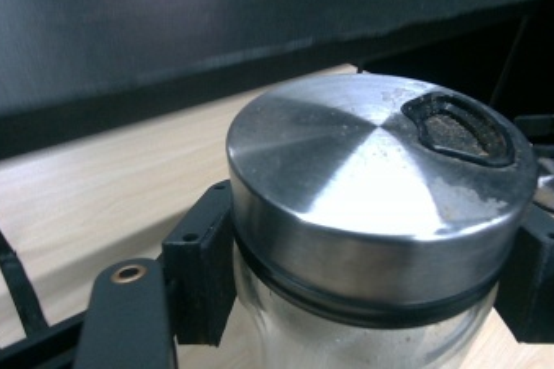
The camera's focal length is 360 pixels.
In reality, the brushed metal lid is 56mm wide.
